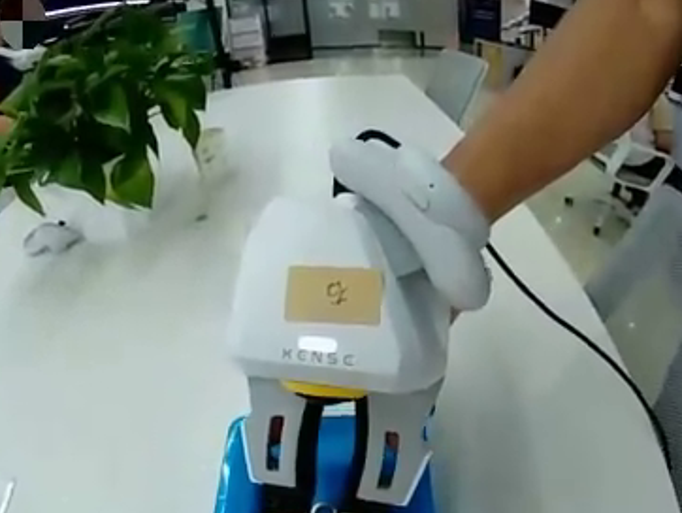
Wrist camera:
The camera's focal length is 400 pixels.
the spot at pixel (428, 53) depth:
5781 millimetres.
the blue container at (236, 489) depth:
198 millimetres.
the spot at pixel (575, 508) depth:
205 millimetres.
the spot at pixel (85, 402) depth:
297 millimetres.
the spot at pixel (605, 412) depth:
268 millimetres.
